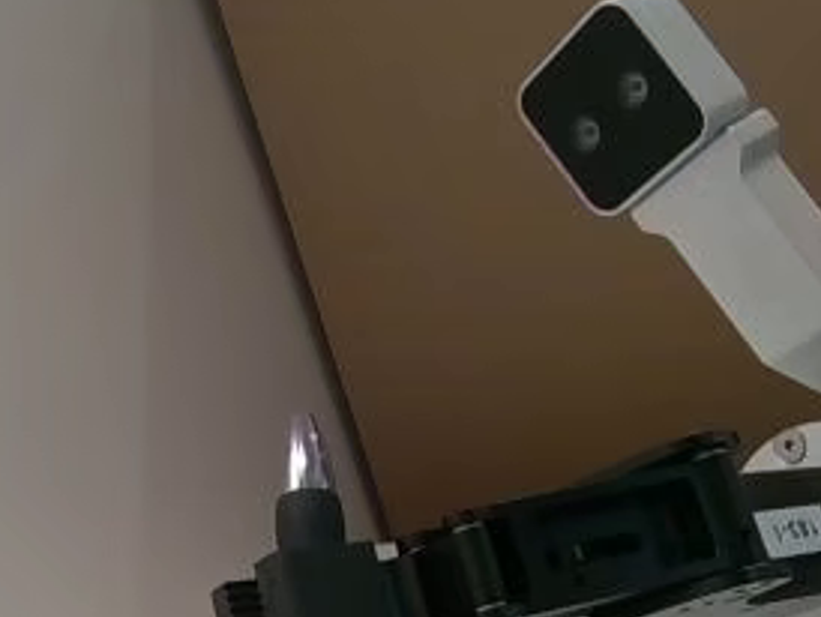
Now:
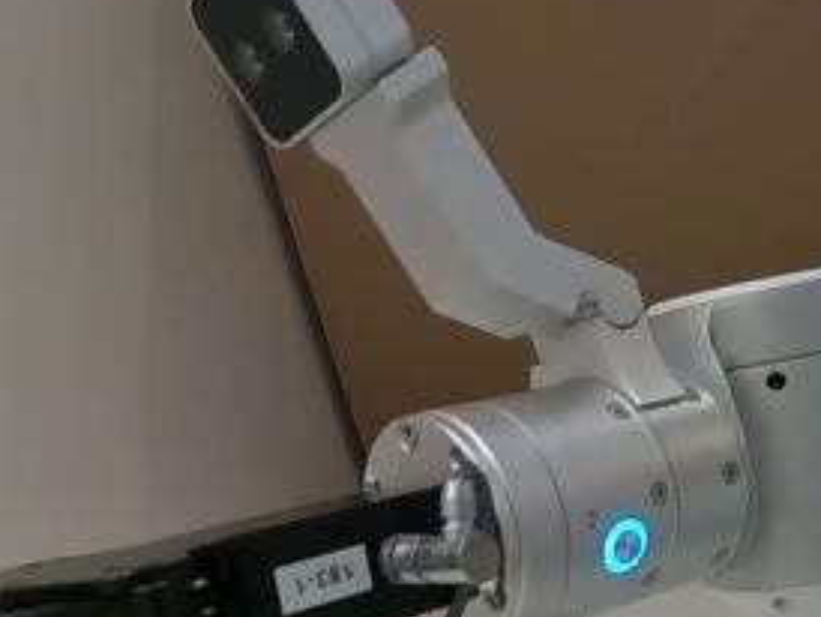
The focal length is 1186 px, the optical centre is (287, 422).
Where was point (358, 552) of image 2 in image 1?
moved
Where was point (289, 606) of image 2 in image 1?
moved
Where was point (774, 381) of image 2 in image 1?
moved
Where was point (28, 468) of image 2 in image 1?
[30, 471]
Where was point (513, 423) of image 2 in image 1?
moved
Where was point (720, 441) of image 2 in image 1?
moved
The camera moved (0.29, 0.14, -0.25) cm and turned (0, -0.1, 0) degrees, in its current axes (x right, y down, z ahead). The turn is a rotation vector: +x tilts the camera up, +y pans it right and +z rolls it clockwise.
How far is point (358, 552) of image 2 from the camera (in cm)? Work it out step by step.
In image 1: it moved, so can't triangulate
Depth ≈ 24.3 cm
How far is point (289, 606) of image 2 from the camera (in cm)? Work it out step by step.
In image 1: it moved, so can't triangulate
Depth ≈ 23.5 cm
